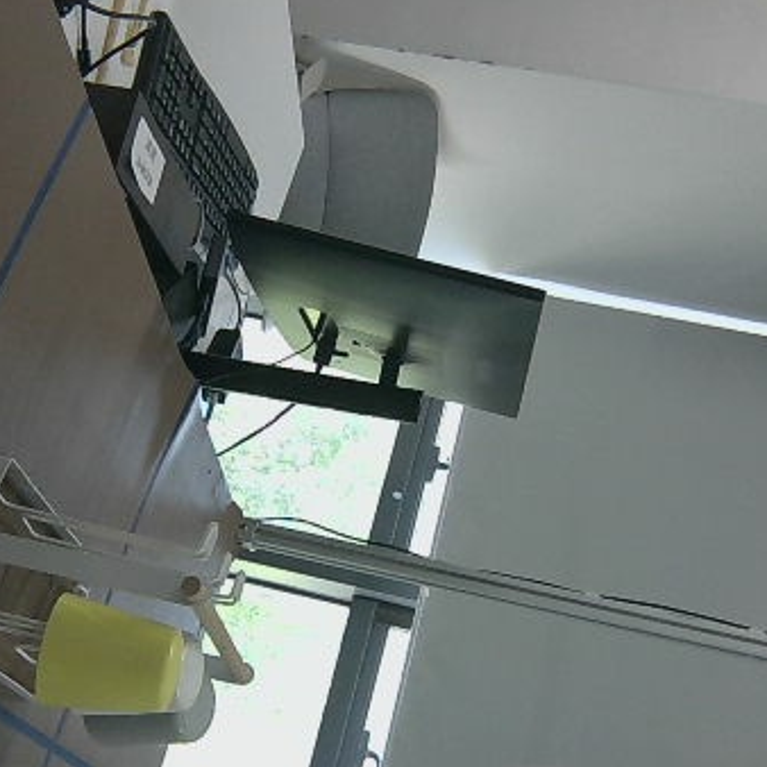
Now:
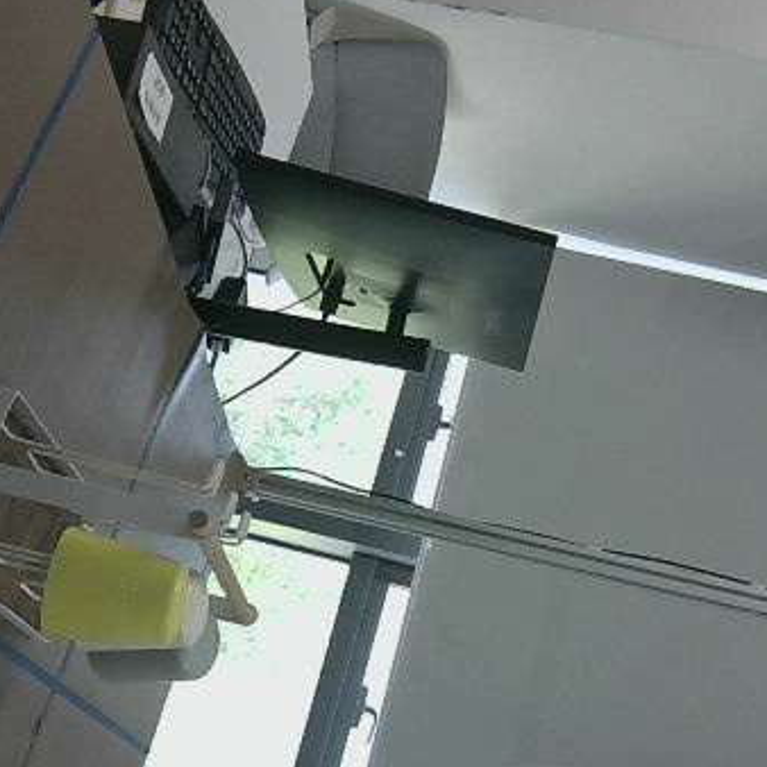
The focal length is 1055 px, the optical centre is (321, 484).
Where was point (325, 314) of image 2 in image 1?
[319, 365]
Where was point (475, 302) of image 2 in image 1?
[466, 354]
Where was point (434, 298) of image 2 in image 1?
[426, 350]
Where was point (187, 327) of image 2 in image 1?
[181, 385]
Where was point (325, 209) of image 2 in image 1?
[317, 265]
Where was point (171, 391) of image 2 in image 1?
[166, 449]
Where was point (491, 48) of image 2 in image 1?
[481, 97]
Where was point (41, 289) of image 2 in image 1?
[36, 356]
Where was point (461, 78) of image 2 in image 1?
[452, 126]
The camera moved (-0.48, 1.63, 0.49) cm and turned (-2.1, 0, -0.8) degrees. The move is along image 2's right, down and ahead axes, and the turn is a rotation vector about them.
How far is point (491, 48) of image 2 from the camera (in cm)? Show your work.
Same point in image 1: (481, 97)
Lens distortion: small
Corrected for the turn = (481, 97) rotated by (2.1, 0, 0.8) degrees = (489, 55)
Parallax in y = 55 − 48 = 7 px, too small to triangulate
Depth by eye ≈ 229.7 cm
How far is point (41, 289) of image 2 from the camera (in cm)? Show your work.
Same point in image 1: (36, 356)
Lens distortion: small
Corrected for the turn = (36, 356) rotated by (2.1, 0, 0.8) degrees = (37, 313)
Parallax in y = 313 − 289 = 24 px
Pixels from centre = 313 − 484 = -171 px
Depth = (focal length × move down − pixels from centre × move ahead) ÷ parallax = (1055 × 1.63 − (-171) × 0.49) ÷ 24 = (1719.65 − (-83.79)) ÷ 24 = 1803.44 ÷ 24 = 75.1 cm
